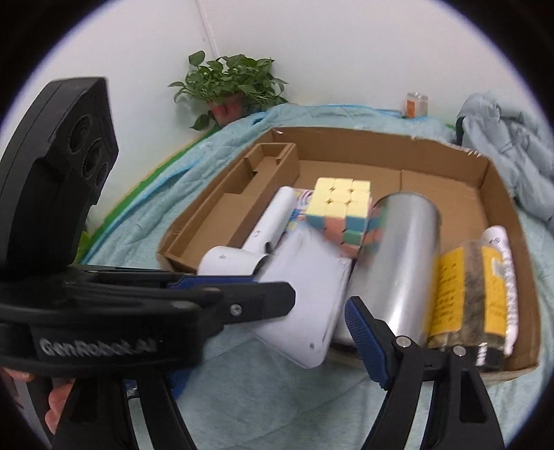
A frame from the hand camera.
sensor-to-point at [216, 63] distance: 61 centimetres
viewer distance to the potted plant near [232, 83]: 63 centimetres
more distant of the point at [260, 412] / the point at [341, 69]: The point at [341, 69]
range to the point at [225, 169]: 34 centimetres
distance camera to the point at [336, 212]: 19 centimetres
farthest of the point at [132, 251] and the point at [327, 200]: The point at [132, 251]
